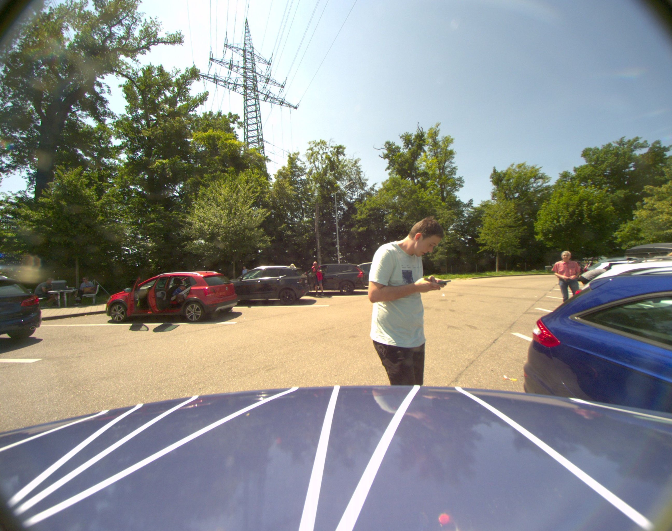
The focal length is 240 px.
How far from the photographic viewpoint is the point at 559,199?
994 inches

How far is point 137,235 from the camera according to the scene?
2219cm

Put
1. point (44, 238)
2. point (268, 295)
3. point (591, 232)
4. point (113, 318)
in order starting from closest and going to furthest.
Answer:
point (113, 318), point (268, 295), point (44, 238), point (591, 232)

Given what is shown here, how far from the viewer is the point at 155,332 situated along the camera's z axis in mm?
6446

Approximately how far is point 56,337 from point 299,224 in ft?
78.9

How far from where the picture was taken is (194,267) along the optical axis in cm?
2046

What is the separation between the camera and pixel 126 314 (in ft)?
23.0

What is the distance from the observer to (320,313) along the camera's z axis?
330 inches

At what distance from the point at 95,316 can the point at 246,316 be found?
18.2 ft

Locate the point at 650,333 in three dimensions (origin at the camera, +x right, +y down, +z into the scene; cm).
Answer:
(169, 35, 127)

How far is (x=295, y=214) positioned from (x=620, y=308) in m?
28.9

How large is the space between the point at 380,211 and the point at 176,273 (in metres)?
23.4

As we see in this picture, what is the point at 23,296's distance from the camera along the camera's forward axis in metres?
5.45

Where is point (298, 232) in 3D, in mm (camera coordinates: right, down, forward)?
(-3998, -3666, 24140)

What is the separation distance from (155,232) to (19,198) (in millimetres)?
8937

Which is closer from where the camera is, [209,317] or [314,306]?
[209,317]

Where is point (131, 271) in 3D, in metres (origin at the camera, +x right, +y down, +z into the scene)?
(-16.35, 0.29, 18.73)

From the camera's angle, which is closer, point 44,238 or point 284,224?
point 44,238

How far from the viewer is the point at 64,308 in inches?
388

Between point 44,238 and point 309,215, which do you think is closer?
point 44,238

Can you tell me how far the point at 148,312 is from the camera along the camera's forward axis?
7676 millimetres

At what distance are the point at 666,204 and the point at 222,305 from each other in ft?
79.0

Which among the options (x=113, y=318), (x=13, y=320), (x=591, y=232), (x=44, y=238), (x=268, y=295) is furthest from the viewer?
(x=591, y=232)
